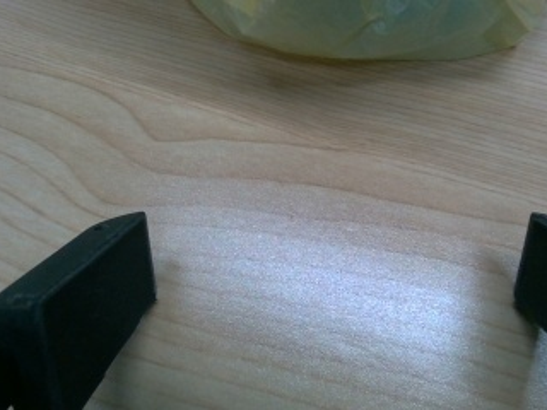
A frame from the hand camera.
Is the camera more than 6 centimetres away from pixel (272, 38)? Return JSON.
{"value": true}
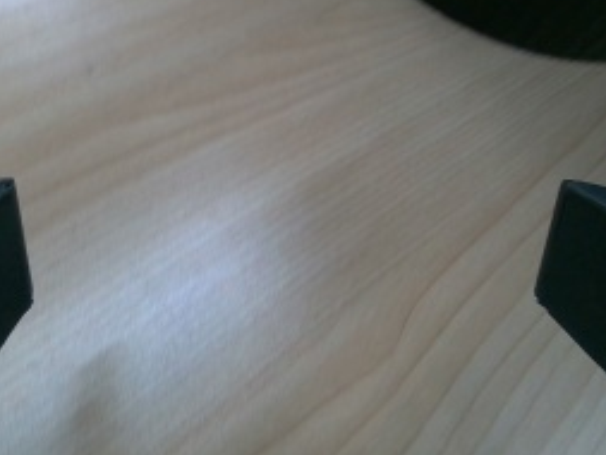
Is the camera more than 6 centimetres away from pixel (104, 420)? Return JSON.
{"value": true}
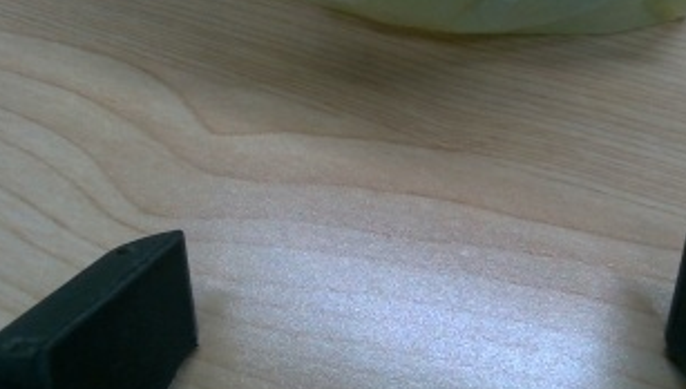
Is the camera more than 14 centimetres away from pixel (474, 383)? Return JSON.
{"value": false}
